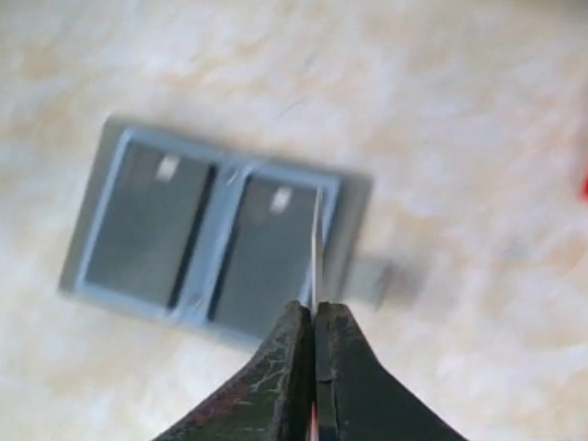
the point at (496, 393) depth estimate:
354 mm
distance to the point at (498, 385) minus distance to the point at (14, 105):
-139 mm
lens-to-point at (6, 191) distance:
484 mm
